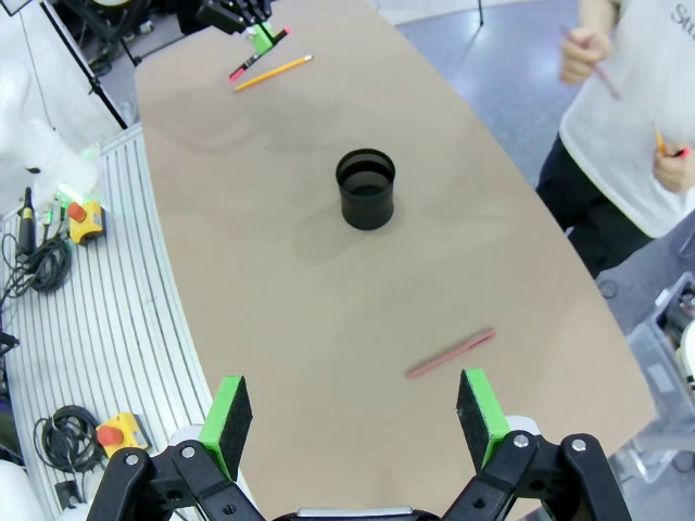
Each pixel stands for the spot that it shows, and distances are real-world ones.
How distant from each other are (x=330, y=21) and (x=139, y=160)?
0.577 metres

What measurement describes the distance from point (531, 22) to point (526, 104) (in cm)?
89.7

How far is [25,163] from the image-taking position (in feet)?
2.156

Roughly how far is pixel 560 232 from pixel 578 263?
5.7 centimetres

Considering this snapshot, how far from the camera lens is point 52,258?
0.782 metres

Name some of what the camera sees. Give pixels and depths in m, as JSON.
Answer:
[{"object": "yellow box", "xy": [83, 217], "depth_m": 0.753}, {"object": "maroon pen", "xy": [451, 354], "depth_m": 0.523}]

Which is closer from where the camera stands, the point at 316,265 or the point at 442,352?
the point at 442,352

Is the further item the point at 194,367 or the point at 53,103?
the point at 53,103

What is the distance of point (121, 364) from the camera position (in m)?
0.697

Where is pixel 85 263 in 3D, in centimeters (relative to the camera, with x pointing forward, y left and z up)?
(78.6, 61.7, 1.5)

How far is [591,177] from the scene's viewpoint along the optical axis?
678 mm

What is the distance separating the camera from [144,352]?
702 mm

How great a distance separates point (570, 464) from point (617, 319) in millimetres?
1724

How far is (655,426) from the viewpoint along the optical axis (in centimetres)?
123.6

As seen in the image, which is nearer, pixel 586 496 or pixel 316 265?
pixel 586 496

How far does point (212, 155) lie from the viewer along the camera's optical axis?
2.243ft

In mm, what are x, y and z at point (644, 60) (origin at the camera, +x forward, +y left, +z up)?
(415, -452, 319)

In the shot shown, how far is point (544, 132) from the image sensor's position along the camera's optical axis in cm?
177.1
